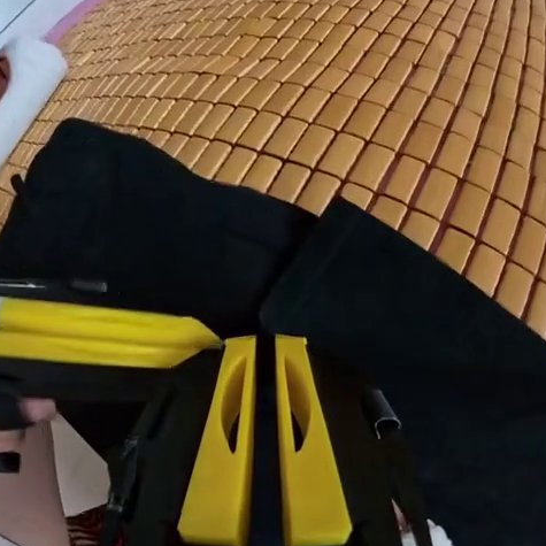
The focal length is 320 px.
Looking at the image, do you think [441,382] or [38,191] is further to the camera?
[38,191]

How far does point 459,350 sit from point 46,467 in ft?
1.45

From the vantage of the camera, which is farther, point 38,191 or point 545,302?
point 38,191

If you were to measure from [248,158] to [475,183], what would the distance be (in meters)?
0.18

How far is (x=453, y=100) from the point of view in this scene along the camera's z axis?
0.833 feet

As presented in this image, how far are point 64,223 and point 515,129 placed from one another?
0.40m

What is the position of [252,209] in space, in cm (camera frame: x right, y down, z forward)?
(-1.4, -4.4, 22.3)

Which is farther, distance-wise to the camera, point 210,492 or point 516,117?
point 516,117

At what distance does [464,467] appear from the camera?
0.15 m

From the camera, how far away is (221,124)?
0.29 meters

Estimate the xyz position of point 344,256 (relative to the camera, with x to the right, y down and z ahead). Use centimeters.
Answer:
(4.6, -1.1, 20.5)

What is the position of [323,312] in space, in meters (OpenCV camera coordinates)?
(0.031, 0.024, 0.197)

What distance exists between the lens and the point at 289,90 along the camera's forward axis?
29.1 cm

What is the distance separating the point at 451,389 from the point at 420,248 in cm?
9.0

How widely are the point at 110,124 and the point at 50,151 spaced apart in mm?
118

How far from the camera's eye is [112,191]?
0.24 metres

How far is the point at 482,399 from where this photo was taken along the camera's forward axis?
15.7 cm

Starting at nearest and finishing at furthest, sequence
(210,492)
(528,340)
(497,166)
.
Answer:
(210,492) < (528,340) < (497,166)

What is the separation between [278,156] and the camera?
0.868 feet

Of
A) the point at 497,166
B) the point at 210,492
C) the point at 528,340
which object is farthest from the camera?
the point at 497,166

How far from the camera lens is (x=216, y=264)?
217mm

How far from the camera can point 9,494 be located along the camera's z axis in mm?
208

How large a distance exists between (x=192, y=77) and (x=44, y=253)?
25.0 centimetres
